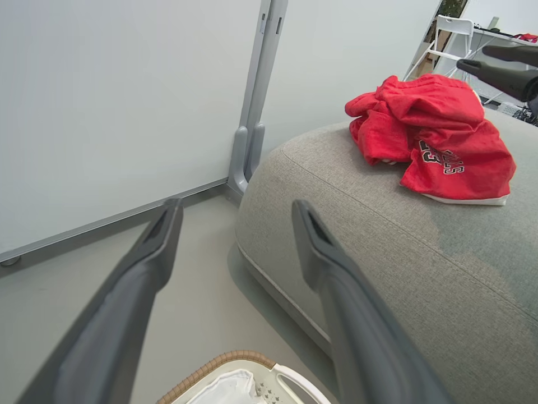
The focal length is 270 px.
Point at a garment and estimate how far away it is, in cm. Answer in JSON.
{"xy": [421, 125], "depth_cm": 35.1}
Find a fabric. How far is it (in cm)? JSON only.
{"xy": [473, 268], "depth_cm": 28.8}
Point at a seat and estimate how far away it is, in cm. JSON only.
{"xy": [459, 26], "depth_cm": 237.7}
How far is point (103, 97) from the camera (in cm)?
46.4
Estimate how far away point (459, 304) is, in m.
0.283
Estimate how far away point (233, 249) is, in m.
0.686
